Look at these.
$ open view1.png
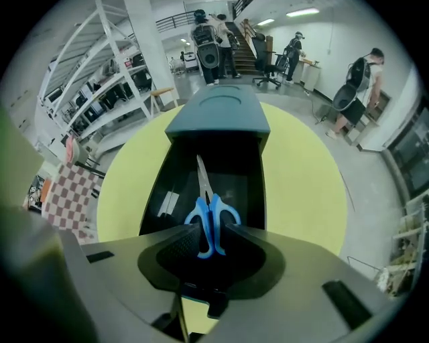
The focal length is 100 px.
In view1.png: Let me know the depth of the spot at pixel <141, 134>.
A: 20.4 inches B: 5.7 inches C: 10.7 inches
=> C
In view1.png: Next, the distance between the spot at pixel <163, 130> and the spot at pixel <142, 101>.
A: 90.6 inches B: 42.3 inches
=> B
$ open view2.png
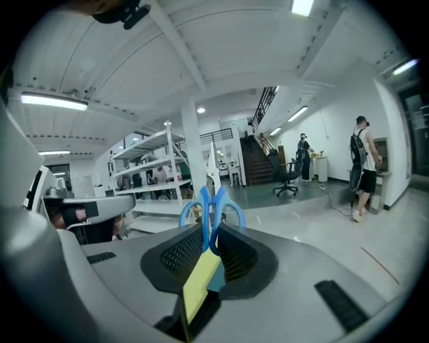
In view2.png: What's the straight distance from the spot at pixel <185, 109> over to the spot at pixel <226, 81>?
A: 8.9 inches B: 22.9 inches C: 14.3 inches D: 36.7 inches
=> D
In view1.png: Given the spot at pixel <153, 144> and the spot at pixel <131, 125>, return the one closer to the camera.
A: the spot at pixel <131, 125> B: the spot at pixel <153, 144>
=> B
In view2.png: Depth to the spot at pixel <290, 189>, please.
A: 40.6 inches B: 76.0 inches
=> B
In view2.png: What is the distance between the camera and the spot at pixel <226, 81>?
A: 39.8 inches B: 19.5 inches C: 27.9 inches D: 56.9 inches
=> D
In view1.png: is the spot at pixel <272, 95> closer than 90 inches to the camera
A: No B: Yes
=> B
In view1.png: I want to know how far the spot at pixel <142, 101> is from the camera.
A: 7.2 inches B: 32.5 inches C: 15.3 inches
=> B
